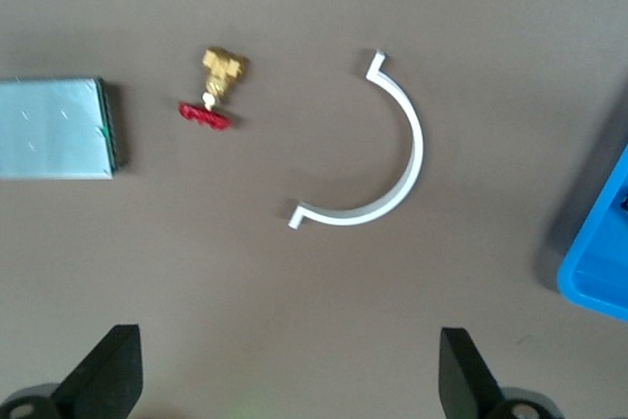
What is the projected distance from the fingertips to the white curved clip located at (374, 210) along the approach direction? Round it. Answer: Approximately 35 centimeters
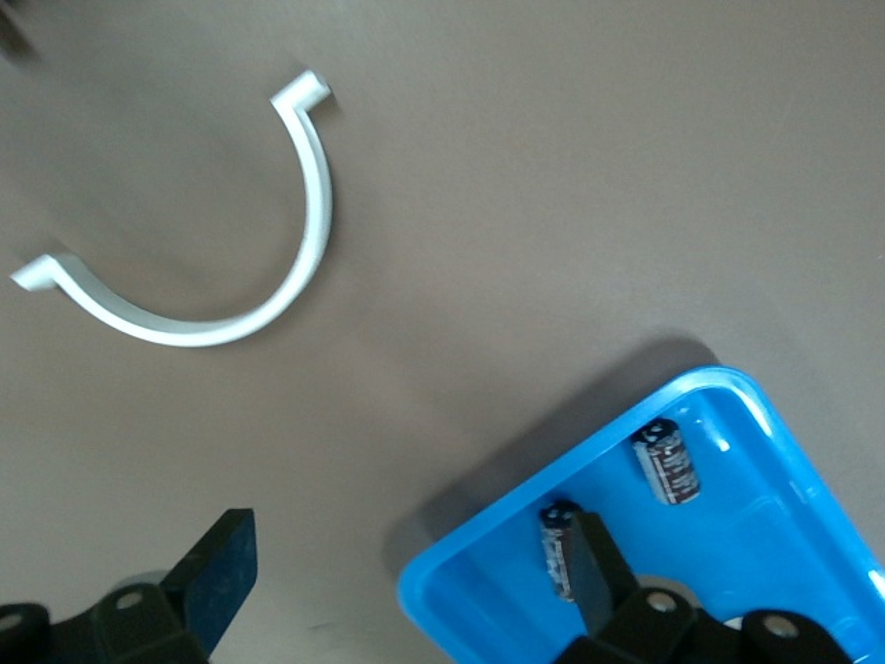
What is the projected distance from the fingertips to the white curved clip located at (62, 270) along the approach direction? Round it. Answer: Approximately 13 centimeters
